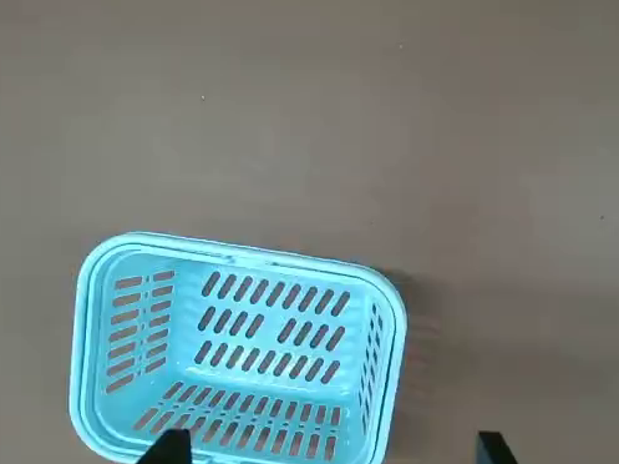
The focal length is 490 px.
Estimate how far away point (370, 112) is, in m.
0.612
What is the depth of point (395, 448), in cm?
66.5
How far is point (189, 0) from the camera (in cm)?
60.1
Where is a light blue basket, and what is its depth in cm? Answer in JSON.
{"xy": [264, 351], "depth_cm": 65.1}
